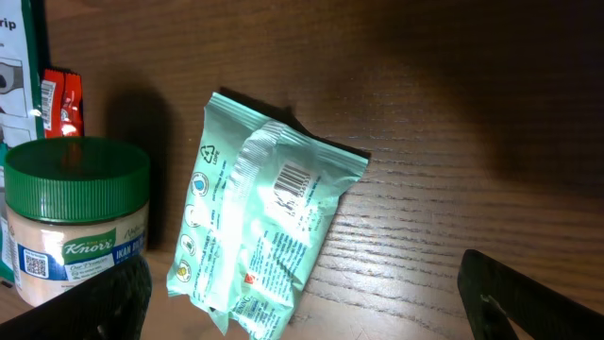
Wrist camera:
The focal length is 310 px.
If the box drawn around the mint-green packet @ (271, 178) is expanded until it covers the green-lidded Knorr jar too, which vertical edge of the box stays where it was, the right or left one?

Right.

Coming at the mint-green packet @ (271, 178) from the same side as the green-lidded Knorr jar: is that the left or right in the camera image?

Left.

